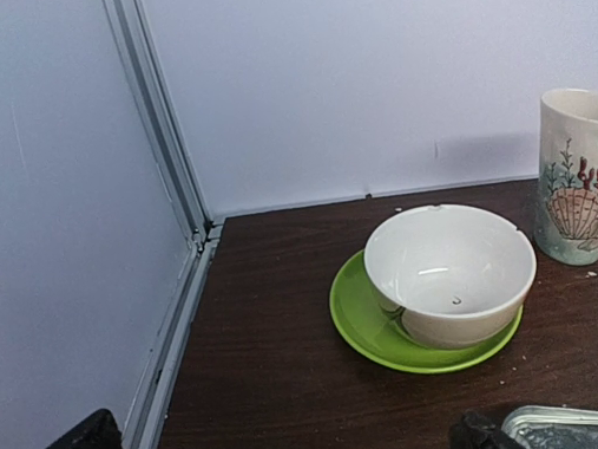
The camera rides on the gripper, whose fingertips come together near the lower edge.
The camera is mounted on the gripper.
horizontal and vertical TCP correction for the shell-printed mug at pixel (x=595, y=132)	Right 8.9 in, then up 2.4 in.
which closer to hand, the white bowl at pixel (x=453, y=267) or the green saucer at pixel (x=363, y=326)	The green saucer.
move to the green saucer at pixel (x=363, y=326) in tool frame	Right 2.3 in, then down 3.7 in, then forward 6.6 in.
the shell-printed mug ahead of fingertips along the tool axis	6.7 in.
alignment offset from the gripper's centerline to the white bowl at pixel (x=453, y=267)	Right 5.2 in, then down 2.3 in.
